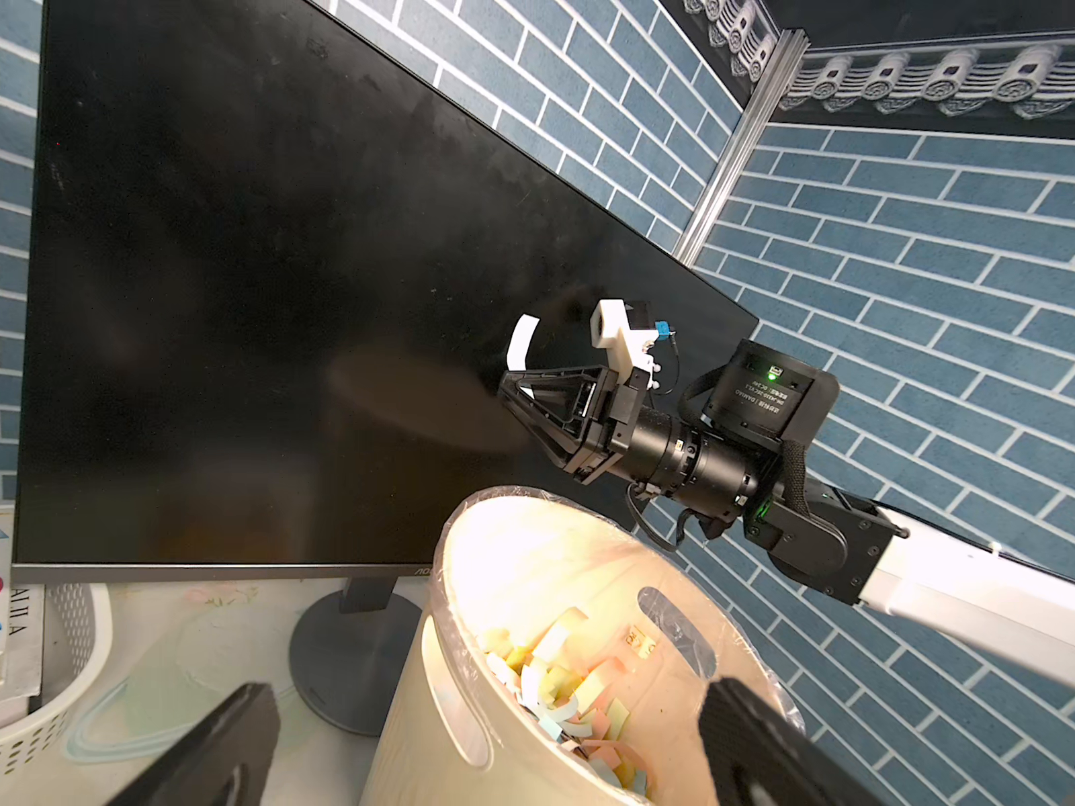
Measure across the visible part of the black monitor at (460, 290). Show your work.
True span ~ 52.5 cm
Edges: (29, 290), (716, 290)
Span in pixels = 716 - 29 = 687 px
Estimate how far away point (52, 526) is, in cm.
29.6
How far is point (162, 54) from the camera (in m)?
0.214
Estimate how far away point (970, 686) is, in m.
0.554
